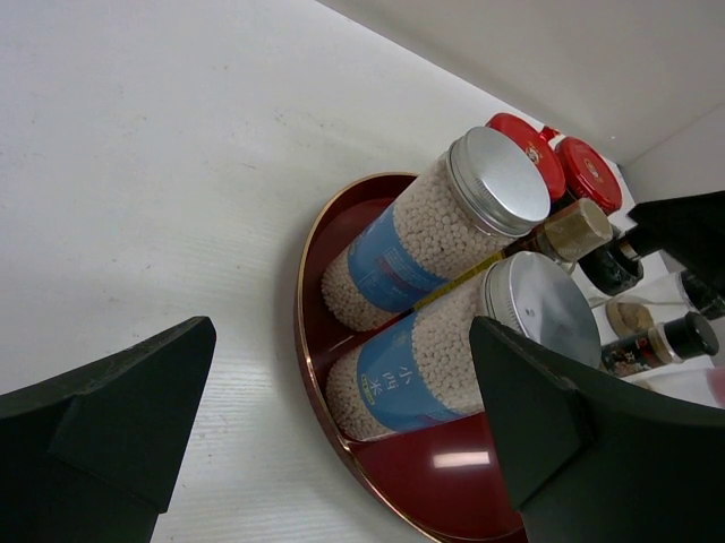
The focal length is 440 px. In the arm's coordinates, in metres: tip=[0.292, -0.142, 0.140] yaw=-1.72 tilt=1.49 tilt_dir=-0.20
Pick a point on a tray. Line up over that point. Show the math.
Tray: pixel (436, 475)
Going straight down, the gripper lands at: (220, 419)
Gap right in the image ≈ 0.149 m
Gap up in the image ≈ -0.016 m
Image right, in the arm's axes = (cos(yaw), sin(yaw)) = (cos(-1.72), sin(-1.72)) = (-0.149, -0.989)
Image up, in the arm's axes = (-sin(yaw), cos(yaw)) = (0.989, -0.149)
Move = gap right × image right + gap up × image up = 0.149 × (-0.149, -0.989) + (-0.016) × (0.989, -0.149) = (-0.038, -0.145) m
Goal = tip + move = (0.292, -0.142) + (-0.038, -0.145) = (0.254, -0.287) m
Length of the move = √((-0.038)² + (-0.145)²) = 0.150 m
Already lined up (within 0.02 m)? 0.150 ≥ 0.02, so no
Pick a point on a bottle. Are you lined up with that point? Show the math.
Bottle: pixel (673, 342)
Going straight down, the gripper lands at: (220, 419)
Gap right in the image ≈ 0.377 m
Gap up in the image ≈ 0.104 m
Image right, in the arm's axes = (cos(yaw), sin(yaw)) = (cos(-1.72), sin(-1.72)) = (-0.149, -0.989)
Image up, in the arm's axes = (-sin(yaw), cos(yaw)) = (0.989, -0.149)
Move = gap right × image right + gap up × image up = 0.377 × (-0.149, -0.989) + 0.104 × (0.989, -0.149) = (0.047, -0.388) m
Goal = tip + move = (0.292, -0.142) + (0.047, -0.388) = (0.339, -0.530) m
Length of the move = √(0.047² + (-0.388)²) = 0.391 m
Lined up (within 0.02 m)? 0.391 ≥ 0.02, so no
